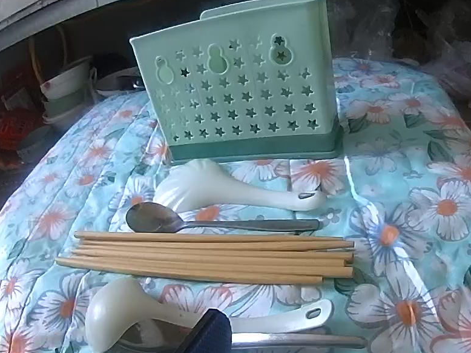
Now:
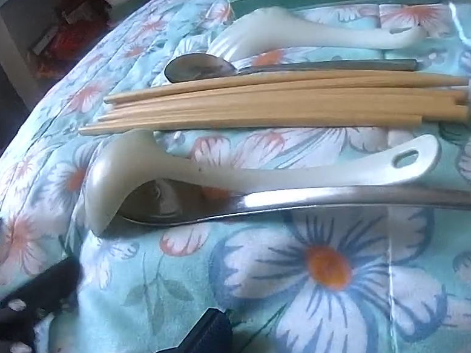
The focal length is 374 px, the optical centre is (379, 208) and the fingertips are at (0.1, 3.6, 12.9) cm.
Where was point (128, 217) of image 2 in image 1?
[124, 344]
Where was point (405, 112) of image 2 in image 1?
[311, 273]
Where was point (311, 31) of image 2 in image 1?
[238, 190]
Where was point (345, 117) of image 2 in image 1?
[272, 278]
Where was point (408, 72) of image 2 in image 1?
[312, 234]
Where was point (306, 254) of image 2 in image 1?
out of view
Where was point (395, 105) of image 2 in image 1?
[304, 267]
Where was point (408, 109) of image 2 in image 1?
[313, 271]
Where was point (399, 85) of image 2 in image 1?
[306, 249]
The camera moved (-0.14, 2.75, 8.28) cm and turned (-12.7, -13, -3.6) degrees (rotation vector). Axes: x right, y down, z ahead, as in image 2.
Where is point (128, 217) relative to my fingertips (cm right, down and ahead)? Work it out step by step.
In image 1: (124, 344)
Lens distortion: too large to triangulate
Depth by eye ≈ 13.5 cm
Right of the camera ≈ -10.9 cm
Down from the camera ≈ 0.4 cm
Offset = (right, down, depth) - fingertips = (-10.9, 0.4, 13.5) - (0.1, 3.6, 12.9) = (-11.0, -3.2, 0.6) cm
If I closed now, would that point be between the fingertips? no
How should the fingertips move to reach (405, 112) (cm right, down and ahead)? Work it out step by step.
In image 1: (311, 273)
Lens distortion: small
Without the rotation = (311, 273) rotated by (12.7, 13, 3.6) degrees = (396, 187)
Parallax in y = 187 - 112 = 75 px
Pixels from centre = 187 - 208 = -21 px
Depth = (focal length * move down - pixels from centre * move ahead) / parallax = (374 * 2.75 - (-21) * 8.28) / 75 = (1028.5 - (-173.88)) / 75 = 1202.38 / 75 = 16.0 cm
Right of the camera = (x - centre x) * depth / focal length = (405 - 379) * 16.0 / 374 = 1.1 cm
Down from the camera = (y - centre y) * depth / focal length = (112 - 208) * 16.0 / 374 = -4.1 cm
Offset = (right, down, depth) - fingertips = (1.1, -4.1, 16.0) - (0.1, 3.6, 12.9) = (1.0, -7.7, 3.1) cm
If I closed now, would that point be between the fingertips? no
